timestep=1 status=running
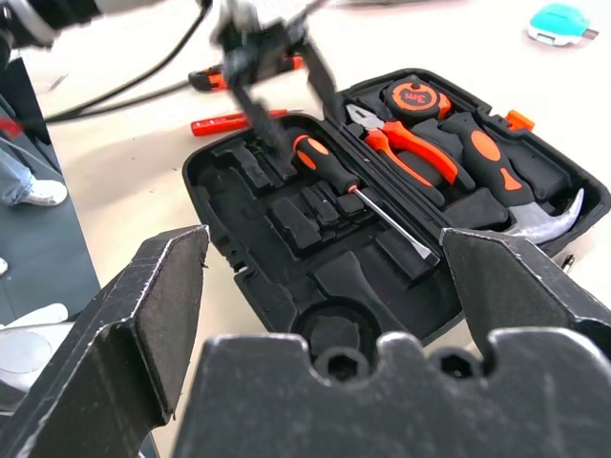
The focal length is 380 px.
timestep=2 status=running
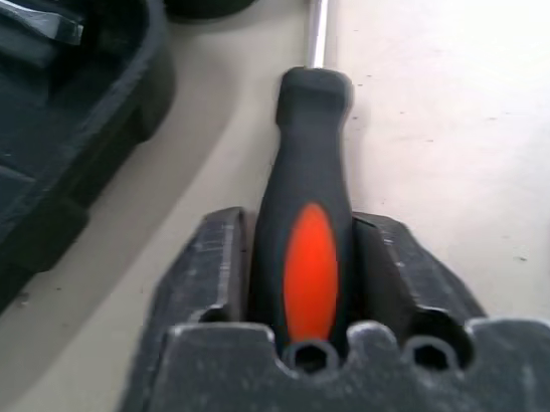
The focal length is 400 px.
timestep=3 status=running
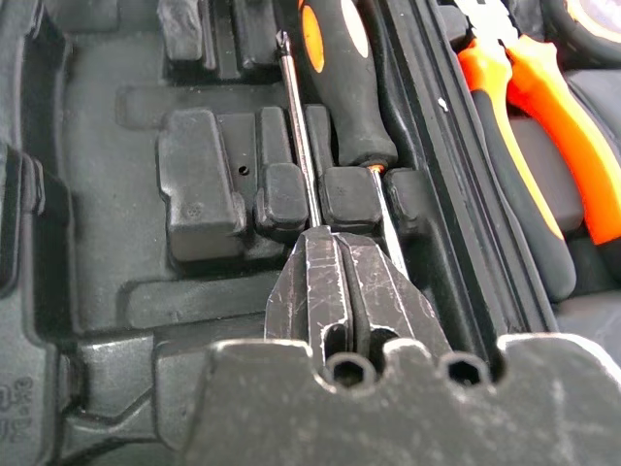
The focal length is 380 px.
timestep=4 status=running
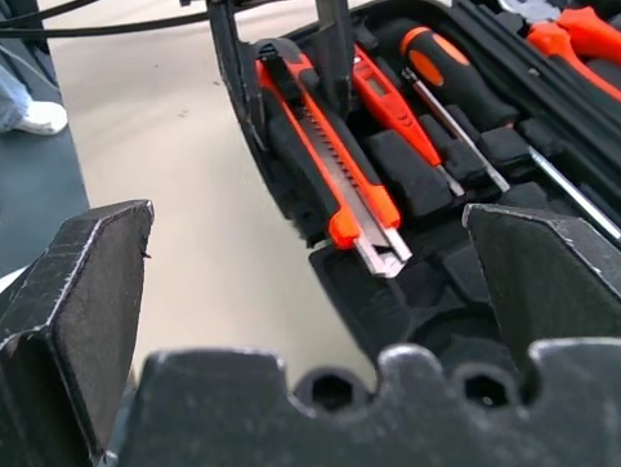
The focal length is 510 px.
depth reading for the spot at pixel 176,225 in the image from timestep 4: 263 millimeters
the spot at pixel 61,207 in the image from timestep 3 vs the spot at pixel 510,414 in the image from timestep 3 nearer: the spot at pixel 510,414 in the image from timestep 3
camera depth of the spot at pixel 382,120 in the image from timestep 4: 266 millimeters
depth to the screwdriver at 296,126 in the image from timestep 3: 130 millimeters
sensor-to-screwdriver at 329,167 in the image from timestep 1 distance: 327 millimeters
